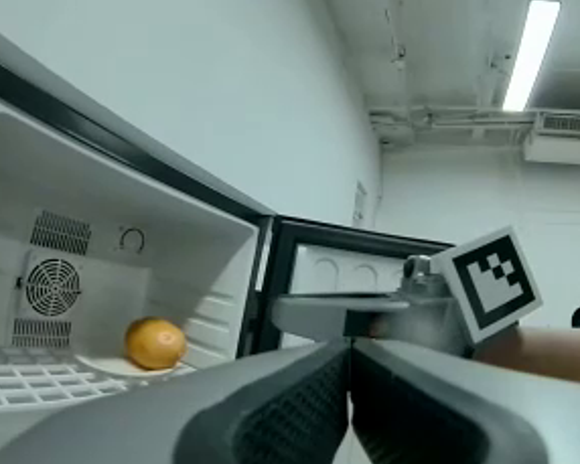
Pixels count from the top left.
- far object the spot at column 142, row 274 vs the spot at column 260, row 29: the spot at column 260, row 29
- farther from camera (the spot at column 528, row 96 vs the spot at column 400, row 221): the spot at column 400, row 221
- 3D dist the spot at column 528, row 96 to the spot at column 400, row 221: 2.1 meters
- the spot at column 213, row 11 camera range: 1.1 meters
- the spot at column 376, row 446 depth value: 0.1 meters
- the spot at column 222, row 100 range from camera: 1.2 meters
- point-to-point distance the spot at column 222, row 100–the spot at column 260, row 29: 0.5 meters
